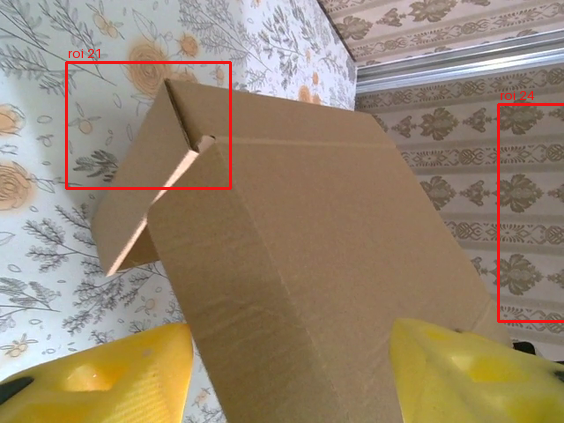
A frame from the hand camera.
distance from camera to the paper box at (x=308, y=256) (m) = 0.138
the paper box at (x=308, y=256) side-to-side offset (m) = 0.008 right
